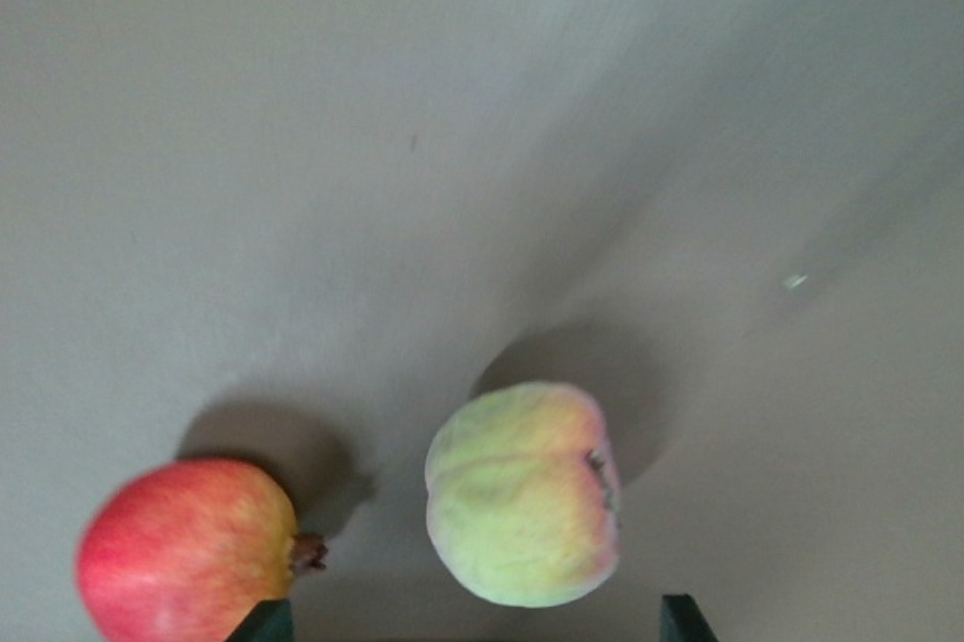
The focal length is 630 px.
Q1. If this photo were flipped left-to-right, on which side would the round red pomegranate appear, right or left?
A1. right

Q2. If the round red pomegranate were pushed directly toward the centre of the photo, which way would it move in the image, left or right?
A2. right

